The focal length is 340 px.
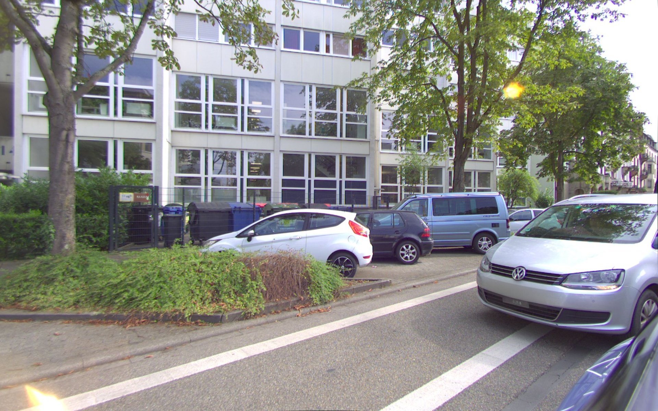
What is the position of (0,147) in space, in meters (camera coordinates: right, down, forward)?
(-14.15, -2.30, 14.87)

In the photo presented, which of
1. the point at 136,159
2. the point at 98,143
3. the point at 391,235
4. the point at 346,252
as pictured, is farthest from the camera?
the point at 136,159

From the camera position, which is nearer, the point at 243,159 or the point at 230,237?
the point at 230,237

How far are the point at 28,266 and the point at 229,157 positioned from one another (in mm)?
17042

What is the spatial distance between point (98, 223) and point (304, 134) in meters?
11.4

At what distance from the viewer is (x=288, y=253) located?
6.95 m

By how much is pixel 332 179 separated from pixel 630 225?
14313 millimetres

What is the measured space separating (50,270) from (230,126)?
13773 mm

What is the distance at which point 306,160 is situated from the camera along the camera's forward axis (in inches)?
743

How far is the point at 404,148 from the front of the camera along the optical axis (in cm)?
2433

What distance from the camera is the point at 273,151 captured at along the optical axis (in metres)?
18.4

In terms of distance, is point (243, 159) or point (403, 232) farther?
point (243, 159)

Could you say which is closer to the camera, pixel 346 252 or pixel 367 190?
pixel 346 252

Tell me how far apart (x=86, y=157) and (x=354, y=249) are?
18.8 meters

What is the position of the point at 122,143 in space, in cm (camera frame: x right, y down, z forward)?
(-908, -251, 1527)

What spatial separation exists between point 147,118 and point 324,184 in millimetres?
9261

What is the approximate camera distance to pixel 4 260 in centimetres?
820

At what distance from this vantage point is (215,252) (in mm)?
6433

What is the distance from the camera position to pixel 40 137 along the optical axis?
14.6 m

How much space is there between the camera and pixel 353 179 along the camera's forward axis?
63.9 ft

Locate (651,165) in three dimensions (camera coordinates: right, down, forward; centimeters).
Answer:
(7199, -755, 7485)

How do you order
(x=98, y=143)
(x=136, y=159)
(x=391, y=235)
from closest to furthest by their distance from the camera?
(x=391, y=235), (x=98, y=143), (x=136, y=159)

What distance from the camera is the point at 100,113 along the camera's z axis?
15.4 meters
